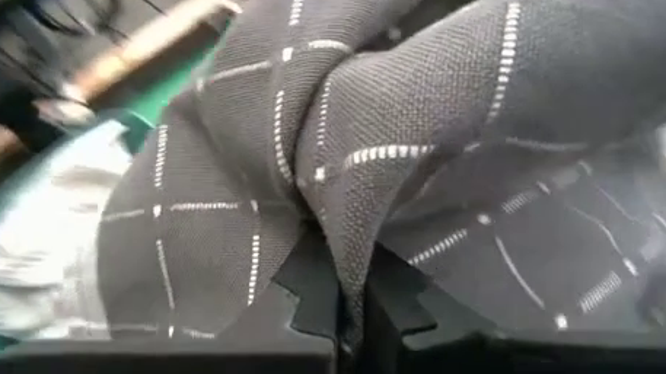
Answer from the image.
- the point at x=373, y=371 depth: 7.4cm
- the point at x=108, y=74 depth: 81.2cm
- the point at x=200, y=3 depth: 89.9cm
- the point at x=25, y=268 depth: 42.0cm
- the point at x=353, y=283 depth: 7.9cm
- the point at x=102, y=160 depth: 48.5cm
